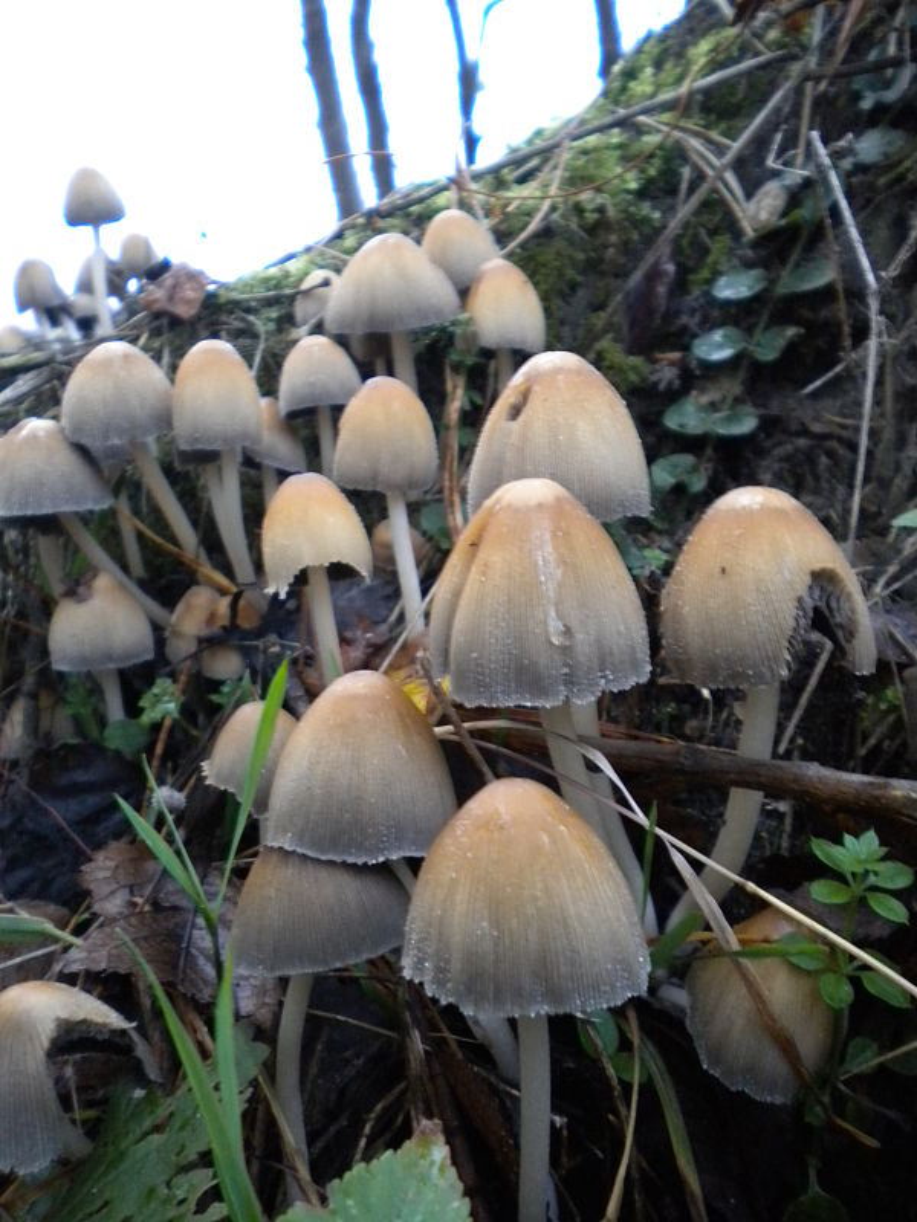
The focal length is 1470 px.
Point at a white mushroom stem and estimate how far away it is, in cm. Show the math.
Location: (740, 799)
Opposite edges: (670, 927), (774, 683)
Span in the image = √((774 − 670)² + (927 − 683)²) = 265 px
Actual span ≈ 4.3 cm
Distance from the camera = focal length × actual span ÷ span in the image = 1470 × 4.3 ÷ 265 = 23.9 cm
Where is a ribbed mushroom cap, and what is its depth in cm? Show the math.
Location: (521, 909)
Opposite edges: (439, 836), (622, 1001)
Span in the image = √((622 − 439)² + (1001 − 836)²) = 246 px
Actual span ≈ 3.3 cm
Distance from the camera = focal length × actual span ÷ span in the image = 1470 × 3.3 ÷ 246 = 19.7 cm
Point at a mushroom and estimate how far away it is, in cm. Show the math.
Location: (755, 628)
Opposite edges: (716, 897), (774, 491)
Span in the image = √((774 − 716)² + (897 − 491)²) = 410 px
Actual span ≈ 6.1 cm
Distance from the camera = focal length × actual span ÷ span in the image = 1470 × 6.1 ÷ 410 = 21.9 cm
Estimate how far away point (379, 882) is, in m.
0.23
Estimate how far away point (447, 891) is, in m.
0.20
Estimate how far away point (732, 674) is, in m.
0.21
